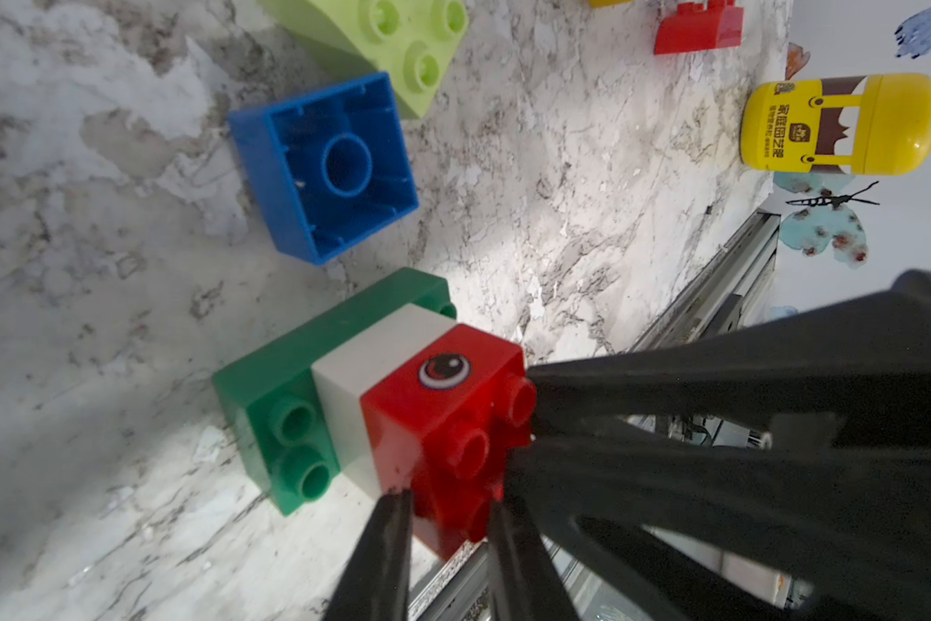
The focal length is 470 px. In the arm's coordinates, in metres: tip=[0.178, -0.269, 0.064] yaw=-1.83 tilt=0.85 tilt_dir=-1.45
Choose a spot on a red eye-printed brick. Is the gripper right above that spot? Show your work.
Red eye-printed brick: at (441, 424)
Spot straight below the gripper: (443, 513)
Offset right in the picture ≈ -0.005 m
Offset up in the picture ≈ 0.022 m
Picture right, in the arm's axes = (cos(yaw), sin(yaw)) = (cos(-1.83), sin(-1.83)) = (-0.256, -0.967)
Picture up, in the arm's axes = (-sin(yaw), cos(yaw)) = (0.967, -0.256)
Move = offset right * picture right + offset up * picture up = -0.005 * (-0.256, -0.967) + 0.022 * (0.967, -0.256) = (0.023, -0.001) m
Goal = tip + move = (0.178, -0.269) + (0.023, -0.001) = (0.201, -0.270) m
Length of the move = sqrt(0.023^2 + (-0.001)^2) = 0.023 m
Lined up (within 0.02 m)? 0.023 >= 0.02, so no
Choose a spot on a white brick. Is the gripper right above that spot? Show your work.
White brick: at (348, 396)
Spot straight below the gripper: (443, 513)
Offset right in the picture ≈ -0.009 m
Offset up in the picture ≈ 0.020 m
Picture right, in the arm's axes = (cos(yaw), sin(yaw)) = (cos(-1.83), sin(-1.83)) = (-0.256, -0.967)
Picture up, in the arm's axes = (-sin(yaw), cos(yaw)) = (0.967, -0.256)
Move = offset right * picture right + offset up * picture up = -0.009 * (-0.256, -0.967) + 0.020 * (0.967, -0.256) = (0.022, 0.004) m
Goal = tip + move = (0.178, -0.269) + (0.022, 0.004) = (0.200, -0.265) m
Length of the move = sqrt(0.022^2 + 0.004^2) = 0.022 m
Lined up (within 0.02 m)? 0.022 >= 0.02, so no
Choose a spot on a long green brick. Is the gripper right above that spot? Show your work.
Long green brick: at (274, 386)
Spot straight below the gripper: (443, 513)
Offset right in the picture ≈ -0.017 m
Offset up in the picture ≈ 0.020 m
Picture right, in the arm's axes = (cos(yaw), sin(yaw)) = (cos(-1.83), sin(-1.83)) = (-0.256, -0.967)
Picture up, in the arm's axes = (-sin(yaw), cos(yaw)) = (0.967, -0.256)
Move = offset right * picture right + offset up * picture up = -0.017 * (-0.256, -0.967) + 0.020 * (0.967, -0.256) = (0.024, 0.011) m
Goal = tip + move = (0.178, -0.269) + (0.024, 0.011) = (0.202, -0.258) m
Length of the move = sqrt(0.024^2 + 0.011^2) = 0.026 m
Lined up (within 0.02 m)? 0.026 >= 0.02, so no
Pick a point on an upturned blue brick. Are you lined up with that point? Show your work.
Upturned blue brick: at (324, 167)
Spot straight below the gripper: (443, 513)
Offset right in the picture ≈ -0.005 m
Offset up in the picture ≈ 0.065 m
Picture right, in the arm's axes = (cos(yaw), sin(yaw)) = (cos(-1.83), sin(-1.83)) = (-0.256, -0.967)
Picture up, in the arm's axes = (-sin(yaw), cos(yaw)) = (0.967, -0.256)
Move = offset right * picture right + offset up * picture up = -0.005 * (-0.256, -0.967) + 0.065 * (0.967, -0.256) = (0.064, -0.012) m
Goal = tip + move = (0.178, -0.269) + (0.064, -0.012) = (0.242, -0.281) m
Length of the move = sqrt(0.064^2 + (-0.012)^2) = 0.065 m
Lined up (within 0.02 m)? 0.065 >= 0.02, so no
